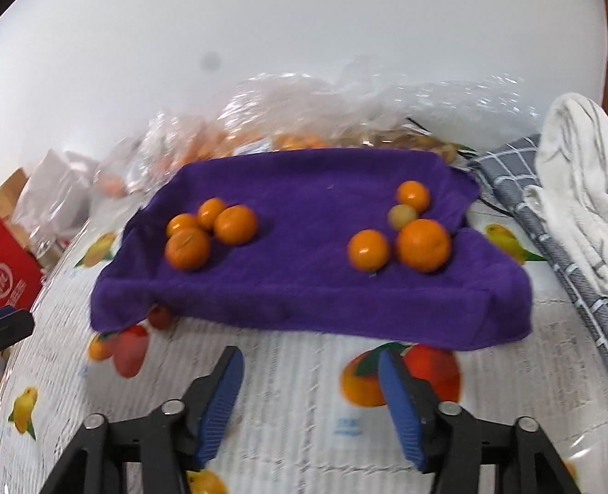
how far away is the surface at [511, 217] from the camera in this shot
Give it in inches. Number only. 10.2
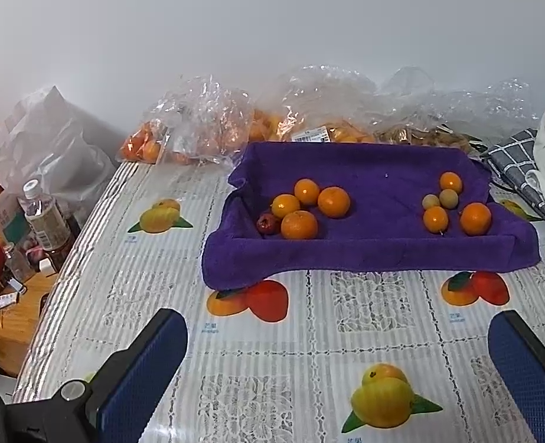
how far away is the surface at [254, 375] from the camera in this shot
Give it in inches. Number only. 11.8
